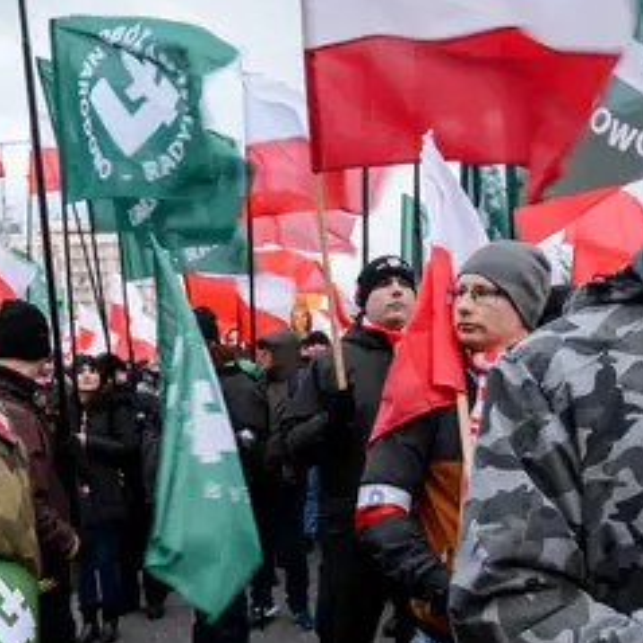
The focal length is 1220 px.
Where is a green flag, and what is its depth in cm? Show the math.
Location: (197, 469)
Edges: (173, 267), (213, 617)
Span in the image = √((213 − 173)² + (617 − 267)²) = 352 px
Real span ≈ 84.0 cm
Distance = focal length × real span / span in the image = 1220 × 84.0 / 352 = 291.1 cm
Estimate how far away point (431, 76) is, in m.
2.465
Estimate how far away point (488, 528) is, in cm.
110.8
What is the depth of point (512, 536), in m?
1.090
